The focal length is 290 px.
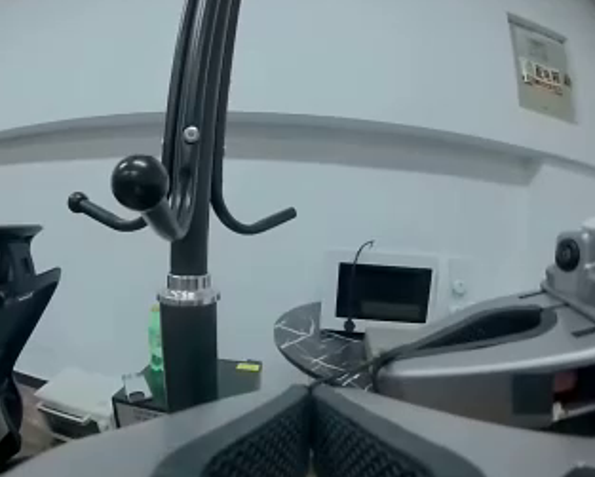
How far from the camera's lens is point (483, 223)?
1225 mm

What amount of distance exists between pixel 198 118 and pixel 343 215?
3.418 feet

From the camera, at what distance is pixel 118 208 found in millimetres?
1205

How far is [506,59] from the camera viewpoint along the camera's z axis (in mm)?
1081

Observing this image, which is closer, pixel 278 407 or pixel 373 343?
pixel 278 407

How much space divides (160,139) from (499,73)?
160.6 cm

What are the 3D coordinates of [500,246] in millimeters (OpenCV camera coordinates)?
(993, 32, 1229)

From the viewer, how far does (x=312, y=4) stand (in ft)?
3.471

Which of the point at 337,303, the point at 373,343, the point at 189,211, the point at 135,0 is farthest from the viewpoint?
the point at 135,0

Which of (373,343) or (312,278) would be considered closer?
(373,343)

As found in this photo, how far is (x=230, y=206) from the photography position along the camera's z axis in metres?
1.209

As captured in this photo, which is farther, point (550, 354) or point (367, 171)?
point (367, 171)

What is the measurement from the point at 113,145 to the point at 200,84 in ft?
4.309

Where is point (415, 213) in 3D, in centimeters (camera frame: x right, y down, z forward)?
(52.3, -11.2, 122.0)

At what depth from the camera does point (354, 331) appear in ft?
2.581

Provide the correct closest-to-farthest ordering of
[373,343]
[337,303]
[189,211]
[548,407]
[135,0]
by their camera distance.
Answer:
[548,407], [189,211], [373,343], [337,303], [135,0]

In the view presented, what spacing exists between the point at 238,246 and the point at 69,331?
1.007 meters

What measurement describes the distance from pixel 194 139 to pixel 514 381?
23.2cm

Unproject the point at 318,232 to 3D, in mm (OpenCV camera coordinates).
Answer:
(89, -25, 1211)

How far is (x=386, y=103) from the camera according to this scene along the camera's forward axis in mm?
1081

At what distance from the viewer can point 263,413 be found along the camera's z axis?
82 millimetres

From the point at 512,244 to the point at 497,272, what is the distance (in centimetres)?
16.7

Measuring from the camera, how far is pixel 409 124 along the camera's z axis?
3.564ft
